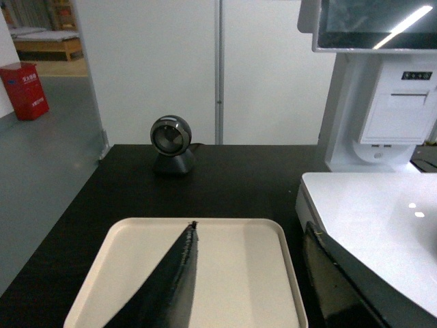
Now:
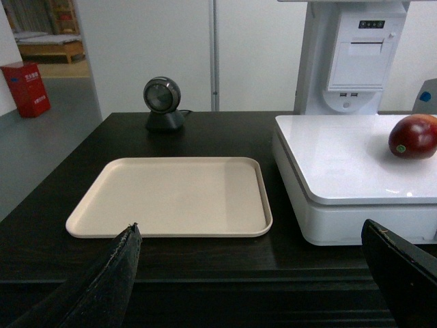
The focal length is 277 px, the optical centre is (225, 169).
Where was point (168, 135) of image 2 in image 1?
[177, 179]
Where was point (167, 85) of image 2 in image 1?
[177, 125]
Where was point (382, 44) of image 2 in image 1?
[426, 96]
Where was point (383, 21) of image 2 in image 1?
[430, 72]
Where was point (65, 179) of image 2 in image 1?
[62, 246]
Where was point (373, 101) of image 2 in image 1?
[408, 152]
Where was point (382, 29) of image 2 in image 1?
[428, 80]
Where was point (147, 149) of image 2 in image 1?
[155, 201]
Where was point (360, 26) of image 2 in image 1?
[403, 78]
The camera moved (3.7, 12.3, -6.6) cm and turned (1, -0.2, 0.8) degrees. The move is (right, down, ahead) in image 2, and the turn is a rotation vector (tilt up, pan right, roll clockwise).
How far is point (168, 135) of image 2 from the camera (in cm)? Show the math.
In image 1: (177, 179)
Lens distortion: small
Corrected for the turn = (177, 179) rotated by (-1, 0.2, -0.8) degrees = (178, 184)
Shift in y = 184 - 135 = 49 px
Pixels from centre = 184 - 169 = 15 px
Depth = (focal length * move down - pixels from centre * move ahead) / shift = (277 * 12.3 - 15 * (-6.6)) / 49 = (3407.1 - (-99)) / 49 = 3506.1 / 49 = 71.6 cm
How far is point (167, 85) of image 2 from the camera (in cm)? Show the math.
In image 1: (177, 125)
Lens distortion: small
Corrected for the turn = (177, 125) rotated by (-1, 0.2, -0.8) degrees = (178, 131)
Shift in y = 131 - 85 = 46 px
Pixels from centre = 131 - 169 = -38 px
Depth = (focal length * move down - pixels from centre * move ahead) / shift = (277 * 12.3 - (-38) * (-6.6)) / 46 = (3407.1 - 250.8) / 46 = 3156.3 / 46 = 68.6 cm
